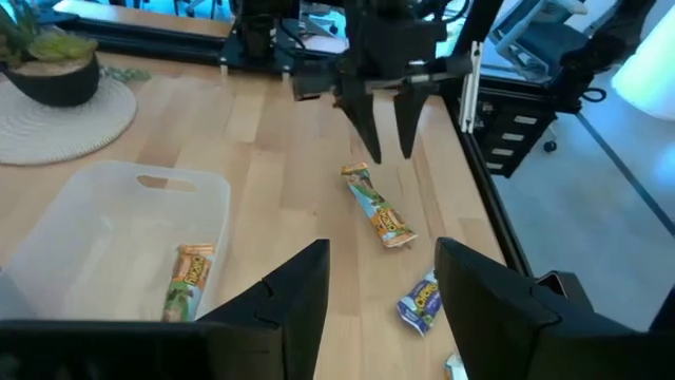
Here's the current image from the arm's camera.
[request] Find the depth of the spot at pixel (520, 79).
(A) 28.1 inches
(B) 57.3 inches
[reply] (A)
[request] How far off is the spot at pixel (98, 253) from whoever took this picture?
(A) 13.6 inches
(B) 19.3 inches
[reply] (A)
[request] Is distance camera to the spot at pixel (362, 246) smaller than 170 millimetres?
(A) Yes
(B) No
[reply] (B)
